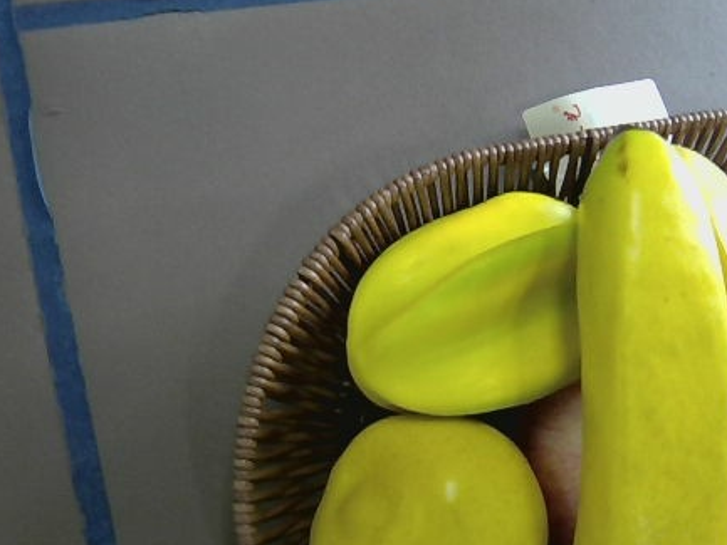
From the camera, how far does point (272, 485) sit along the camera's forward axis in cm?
24.6

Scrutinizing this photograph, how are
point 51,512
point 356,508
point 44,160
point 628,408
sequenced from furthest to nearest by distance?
1. point 44,160
2. point 51,512
3. point 356,508
4. point 628,408

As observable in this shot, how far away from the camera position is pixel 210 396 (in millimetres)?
280

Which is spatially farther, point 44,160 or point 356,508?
point 44,160

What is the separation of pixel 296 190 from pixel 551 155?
0.096m

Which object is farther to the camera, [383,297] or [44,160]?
[44,160]

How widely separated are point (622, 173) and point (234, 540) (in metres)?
0.179

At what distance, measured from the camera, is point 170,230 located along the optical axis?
0.288 meters

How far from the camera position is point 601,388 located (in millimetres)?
205

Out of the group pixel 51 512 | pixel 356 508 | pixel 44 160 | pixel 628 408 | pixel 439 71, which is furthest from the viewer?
pixel 439 71

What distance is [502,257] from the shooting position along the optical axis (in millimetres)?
233

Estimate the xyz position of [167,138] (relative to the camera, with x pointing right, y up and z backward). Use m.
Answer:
(-0.074, 0.050, -0.294)

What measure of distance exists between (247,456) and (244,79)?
5.86 inches

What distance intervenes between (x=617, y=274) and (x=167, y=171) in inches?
6.61

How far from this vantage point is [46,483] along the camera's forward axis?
0.862ft

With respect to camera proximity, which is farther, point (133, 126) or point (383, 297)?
point (133, 126)

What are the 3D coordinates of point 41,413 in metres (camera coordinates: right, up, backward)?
(-0.111, -0.049, -0.267)

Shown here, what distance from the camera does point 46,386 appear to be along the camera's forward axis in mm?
269

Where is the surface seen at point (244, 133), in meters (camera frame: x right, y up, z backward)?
(-0.046, 0.053, -0.301)

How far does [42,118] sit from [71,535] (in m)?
0.149

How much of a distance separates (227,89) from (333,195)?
0.188 ft

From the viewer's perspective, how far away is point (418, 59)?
0.324 meters

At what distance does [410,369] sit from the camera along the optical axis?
233 millimetres
